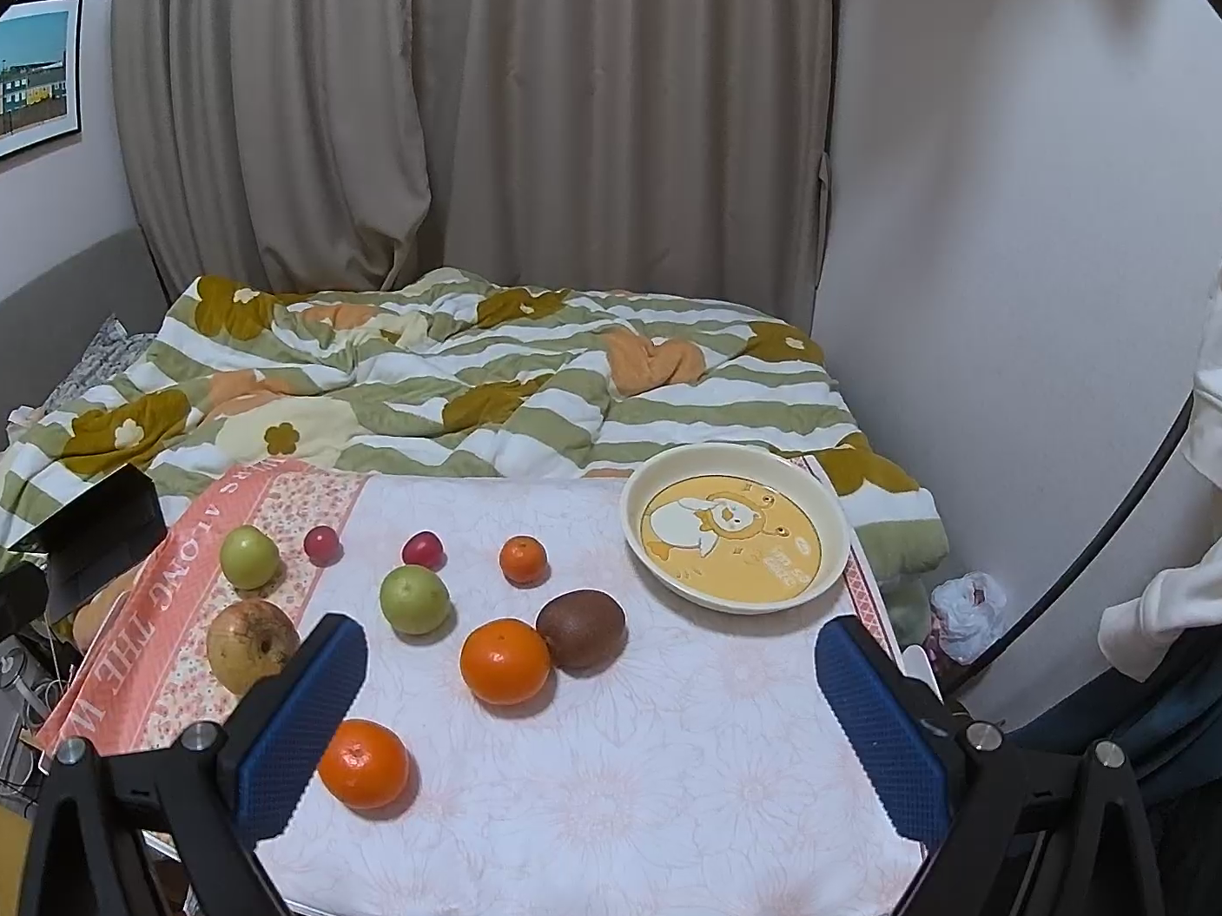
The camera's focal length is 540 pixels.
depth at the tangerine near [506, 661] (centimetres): 31.4
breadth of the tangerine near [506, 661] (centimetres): 5.7
